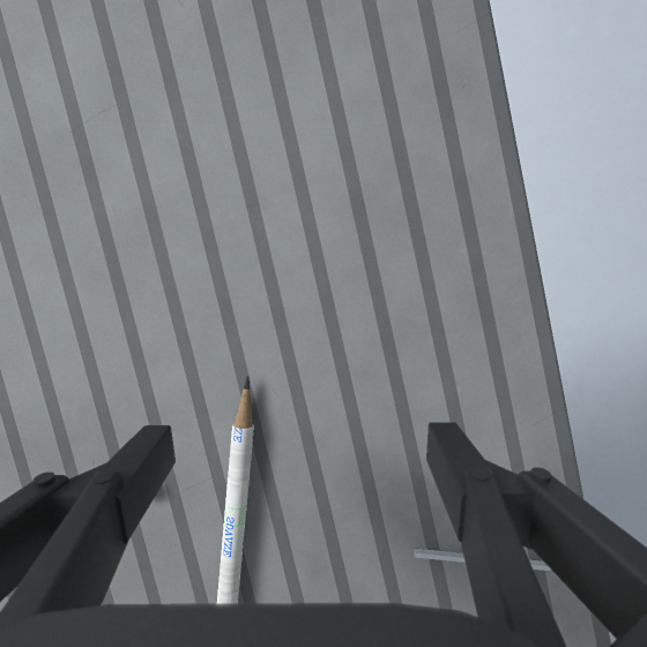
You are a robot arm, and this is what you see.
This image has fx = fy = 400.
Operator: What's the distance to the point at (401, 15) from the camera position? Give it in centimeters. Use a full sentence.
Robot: From the lens, the point at (401, 15) is about 18.5 cm away.
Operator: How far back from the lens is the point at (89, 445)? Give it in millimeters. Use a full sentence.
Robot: The point at (89, 445) has a depth from the camera of 206 mm.
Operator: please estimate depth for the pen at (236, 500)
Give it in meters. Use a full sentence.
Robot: The z-distance from the camera to the pen at (236, 500) is 0.195 m.
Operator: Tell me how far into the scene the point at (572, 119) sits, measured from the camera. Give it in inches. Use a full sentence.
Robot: Relative to the camera, the point at (572, 119) sits at a depth of 40.2 in.
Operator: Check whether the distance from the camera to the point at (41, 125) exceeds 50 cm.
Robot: no
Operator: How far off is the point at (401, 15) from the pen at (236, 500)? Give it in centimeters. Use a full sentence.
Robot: The direct distance between the pen at (236, 500) and the point at (401, 15) works out to 24.0 cm.
